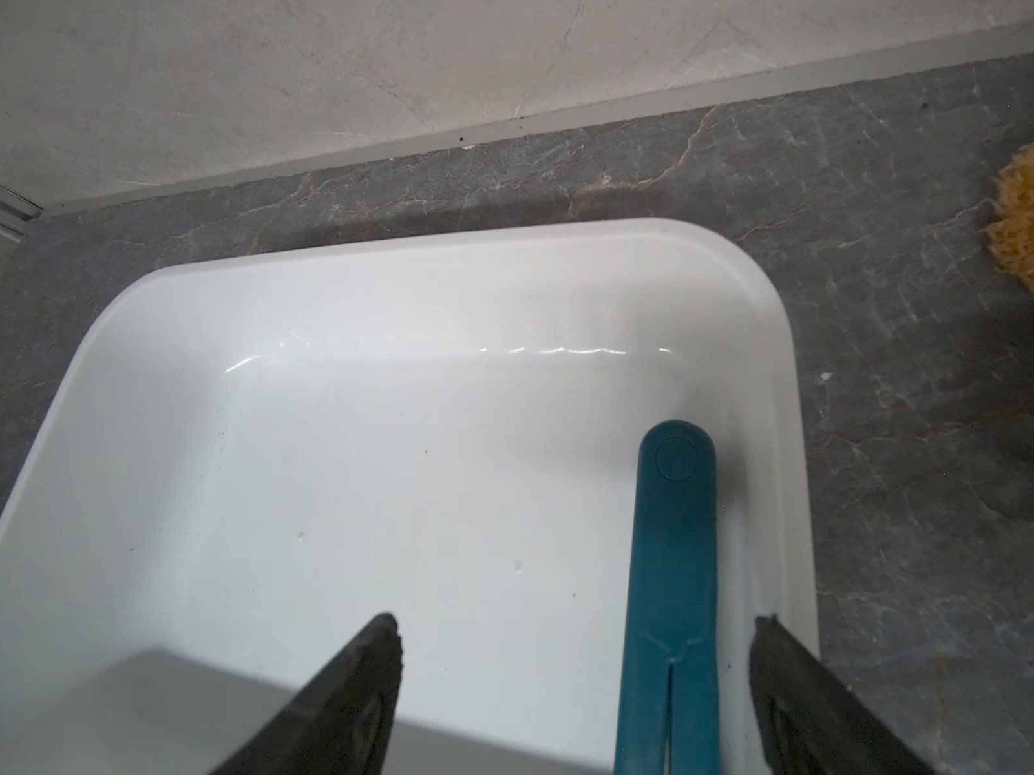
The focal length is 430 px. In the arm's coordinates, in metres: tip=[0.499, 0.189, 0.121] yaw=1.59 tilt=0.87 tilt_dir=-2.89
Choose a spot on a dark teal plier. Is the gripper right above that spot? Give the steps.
Dark teal plier: at (669, 679)
Where the gripper would land: (633, 609)
Error right in the picture: about 0.013 m
Error up in the picture: about -0.020 m
Picture right, in the arm's axes = (cos(yaw), sin(yaw)) = (cos(1.59), sin(1.59)) = (-0.019, 1.000)
Picture up, in the arm's axes = (-sin(yaw), cos(yaw)) = (-1.000, -0.019)
Move = error right * picture right + error up * picture up = 0.013 * (-0.019, 1.000) + (-0.020) * (-1.000, -0.019) = (0.020, 0.013) m
Target = tip + move = (0.499, 0.189) + (0.020, 0.013) = (0.519, 0.202) m
Distance to move = sqrt(0.020^2 + 0.013^2) = 0.024 m
Lined up (within 0.02 m)? 0.024 >= 0.02, so no
